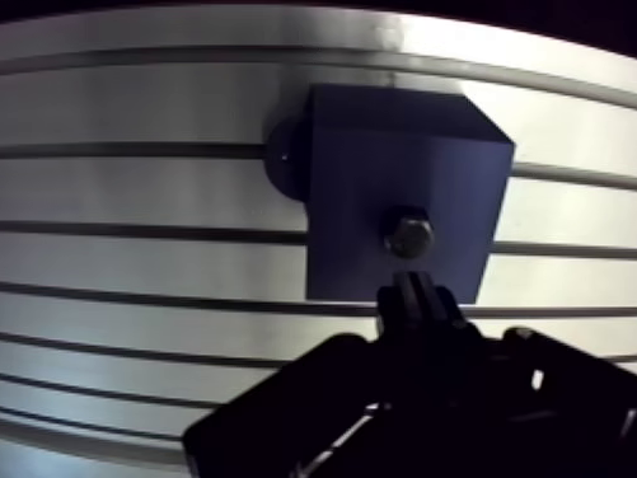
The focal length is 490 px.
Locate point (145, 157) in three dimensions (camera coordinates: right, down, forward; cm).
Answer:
(-9.1, -4.3, 24.3)

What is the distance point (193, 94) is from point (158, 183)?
5.4 cm

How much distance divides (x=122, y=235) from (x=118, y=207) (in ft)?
0.07

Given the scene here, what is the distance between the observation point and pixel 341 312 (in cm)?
29.9

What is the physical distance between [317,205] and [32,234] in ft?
0.65

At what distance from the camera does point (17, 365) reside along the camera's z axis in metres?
0.33

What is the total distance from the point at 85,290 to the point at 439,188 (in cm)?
23.6

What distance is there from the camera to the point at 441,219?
0.18 metres

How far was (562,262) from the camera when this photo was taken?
0.28 m

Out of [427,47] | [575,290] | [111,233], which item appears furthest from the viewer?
[575,290]

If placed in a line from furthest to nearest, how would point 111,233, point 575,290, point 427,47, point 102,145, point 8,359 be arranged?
point 8,359, point 575,290, point 111,233, point 102,145, point 427,47

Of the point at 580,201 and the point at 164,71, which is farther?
the point at 580,201

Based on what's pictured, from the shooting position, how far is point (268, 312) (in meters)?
0.30

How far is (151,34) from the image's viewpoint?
0.21 m

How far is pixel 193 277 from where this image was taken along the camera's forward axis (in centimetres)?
28.2

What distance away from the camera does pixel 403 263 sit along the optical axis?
0.19 m

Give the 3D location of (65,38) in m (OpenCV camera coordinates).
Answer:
(-0.127, -0.101, 0.206)

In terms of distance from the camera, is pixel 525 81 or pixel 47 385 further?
pixel 47 385

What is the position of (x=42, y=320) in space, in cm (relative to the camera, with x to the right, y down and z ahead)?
(-19.6, 5.8, 30.3)

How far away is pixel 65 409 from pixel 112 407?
0.166ft

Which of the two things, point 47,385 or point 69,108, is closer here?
point 69,108

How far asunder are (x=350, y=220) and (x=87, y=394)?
28.7 cm

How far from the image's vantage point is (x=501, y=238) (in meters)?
0.27
